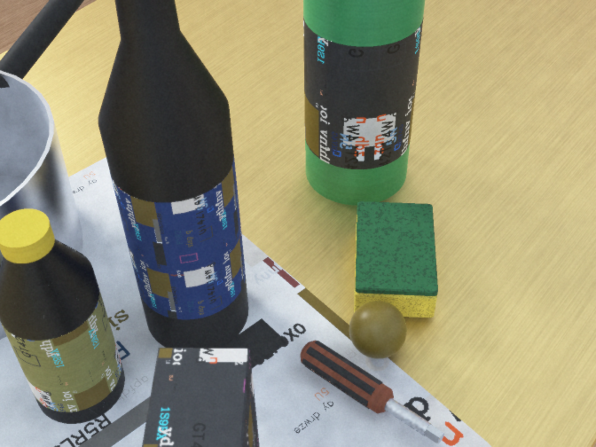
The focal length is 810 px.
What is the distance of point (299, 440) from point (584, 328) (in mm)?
223

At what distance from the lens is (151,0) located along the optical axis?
15.79 inches

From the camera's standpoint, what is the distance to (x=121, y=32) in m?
0.419

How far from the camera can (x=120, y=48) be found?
0.430 m

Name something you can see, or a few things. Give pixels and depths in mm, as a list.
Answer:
- bottle (55, 320): 461 mm
- ball (378, 329): 543 mm
- sponge (396, 257): 594 mm
- screwdriver (362, 387): 531 mm

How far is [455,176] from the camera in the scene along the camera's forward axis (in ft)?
2.298

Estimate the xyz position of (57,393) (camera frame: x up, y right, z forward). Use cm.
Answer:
(-10.8, -15.2, 51.0)

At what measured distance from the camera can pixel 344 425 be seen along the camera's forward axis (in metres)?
0.533

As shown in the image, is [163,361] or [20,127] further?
[20,127]

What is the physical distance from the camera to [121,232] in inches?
25.96

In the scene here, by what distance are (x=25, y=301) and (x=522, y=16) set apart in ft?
2.089

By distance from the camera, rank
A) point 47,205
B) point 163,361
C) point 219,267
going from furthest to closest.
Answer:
point 47,205 → point 219,267 → point 163,361

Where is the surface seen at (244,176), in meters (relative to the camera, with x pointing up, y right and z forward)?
(0.041, -0.047, 0.705)

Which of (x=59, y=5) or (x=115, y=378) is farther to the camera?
(x=59, y=5)

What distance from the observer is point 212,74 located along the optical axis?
81.3cm

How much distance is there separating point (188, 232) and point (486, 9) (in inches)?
21.25

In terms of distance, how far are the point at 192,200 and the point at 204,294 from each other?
85 millimetres

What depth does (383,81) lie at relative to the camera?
0.591 meters
